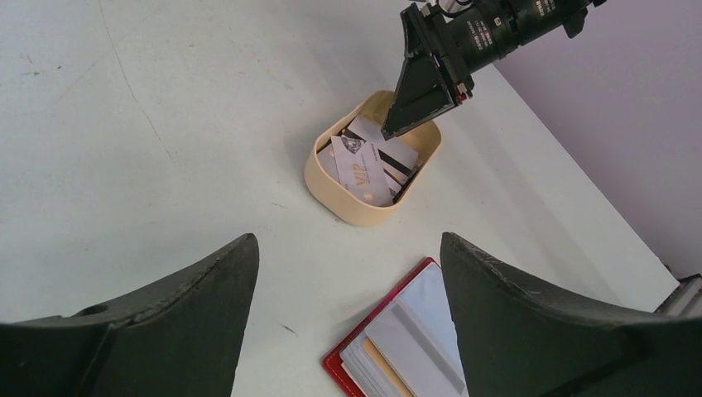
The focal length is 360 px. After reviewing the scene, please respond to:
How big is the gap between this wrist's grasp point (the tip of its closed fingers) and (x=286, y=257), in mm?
170

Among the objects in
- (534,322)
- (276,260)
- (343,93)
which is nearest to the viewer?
(534,322)

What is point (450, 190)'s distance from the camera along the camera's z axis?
44.9cm

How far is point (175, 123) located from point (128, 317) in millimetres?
312

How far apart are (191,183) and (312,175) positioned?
0.349 feet

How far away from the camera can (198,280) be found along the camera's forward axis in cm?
9.4

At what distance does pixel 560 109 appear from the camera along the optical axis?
706 mm

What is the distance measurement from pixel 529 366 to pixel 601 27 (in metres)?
0.763

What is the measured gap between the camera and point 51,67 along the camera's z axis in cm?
31.6

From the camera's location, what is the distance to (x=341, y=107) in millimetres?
453

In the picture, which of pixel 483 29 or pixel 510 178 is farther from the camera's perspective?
pixel 510 178

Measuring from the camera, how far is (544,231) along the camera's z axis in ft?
1.579

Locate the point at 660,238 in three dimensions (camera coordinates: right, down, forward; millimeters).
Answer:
(541, 69, 620)

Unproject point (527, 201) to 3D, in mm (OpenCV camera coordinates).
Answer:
(250, 2, 506)

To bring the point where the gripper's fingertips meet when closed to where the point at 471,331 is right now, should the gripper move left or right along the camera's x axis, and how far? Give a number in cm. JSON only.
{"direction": "right", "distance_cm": 3.9}

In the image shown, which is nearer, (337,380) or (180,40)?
(337,380)

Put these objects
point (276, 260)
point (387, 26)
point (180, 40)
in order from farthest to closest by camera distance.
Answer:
1. point (387, 26)
2. point (180, 40)
3. point (276, 260)

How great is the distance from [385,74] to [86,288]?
17.89 inches

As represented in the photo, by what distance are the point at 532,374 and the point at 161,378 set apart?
0.078 meters

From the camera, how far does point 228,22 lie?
453 millimetres

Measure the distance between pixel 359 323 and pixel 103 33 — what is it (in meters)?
0.384

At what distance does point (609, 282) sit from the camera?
48.0cm

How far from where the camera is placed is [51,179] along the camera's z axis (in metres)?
0.264

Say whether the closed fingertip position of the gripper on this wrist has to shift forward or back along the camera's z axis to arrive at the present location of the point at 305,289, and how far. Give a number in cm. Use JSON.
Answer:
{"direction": "forward", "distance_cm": 14.7}

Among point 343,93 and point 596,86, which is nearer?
point 343,93

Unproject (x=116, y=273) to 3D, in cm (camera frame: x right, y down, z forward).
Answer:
(-16.6, 5.2, 24.7)

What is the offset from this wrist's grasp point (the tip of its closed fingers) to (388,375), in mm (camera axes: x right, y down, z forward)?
(28, 113, 114)
